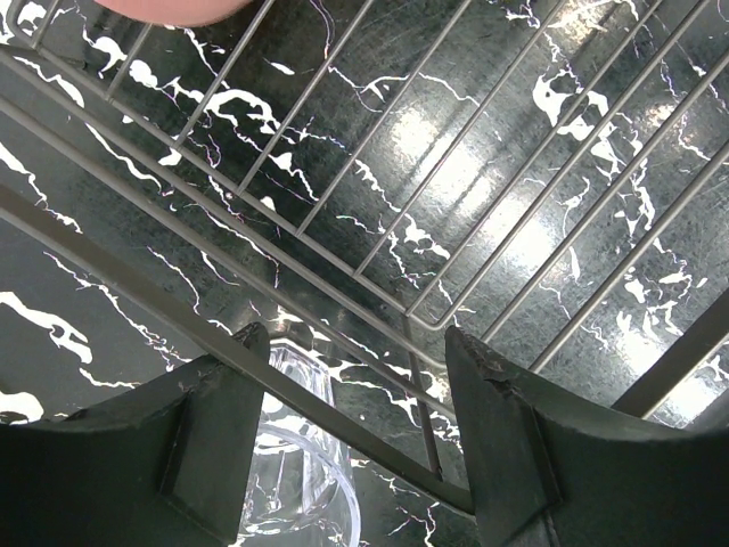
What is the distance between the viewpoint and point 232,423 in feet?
0.352

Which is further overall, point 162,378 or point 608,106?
point 608,106

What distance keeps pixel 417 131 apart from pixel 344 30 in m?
0.054

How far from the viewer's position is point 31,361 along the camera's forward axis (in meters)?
0.222

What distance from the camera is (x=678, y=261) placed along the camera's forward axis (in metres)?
0.228

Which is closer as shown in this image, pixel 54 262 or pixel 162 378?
pixel 162 378

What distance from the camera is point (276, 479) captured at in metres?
0.239

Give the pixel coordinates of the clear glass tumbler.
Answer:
[291, 479]

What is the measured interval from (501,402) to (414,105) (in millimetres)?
150

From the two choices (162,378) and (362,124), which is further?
(362,124)

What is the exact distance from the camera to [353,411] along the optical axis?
0.787ft

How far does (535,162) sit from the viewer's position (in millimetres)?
211

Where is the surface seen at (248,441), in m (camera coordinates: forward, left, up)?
(0.122, 0.032, -0.045)

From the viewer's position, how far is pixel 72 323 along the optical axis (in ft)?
0.716

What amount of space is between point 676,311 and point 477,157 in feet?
0.454

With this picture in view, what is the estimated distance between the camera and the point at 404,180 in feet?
0.688

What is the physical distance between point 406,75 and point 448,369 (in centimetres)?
13.0

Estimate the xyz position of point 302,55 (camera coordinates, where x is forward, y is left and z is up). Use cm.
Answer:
(19.3, 2.8, 9.7)
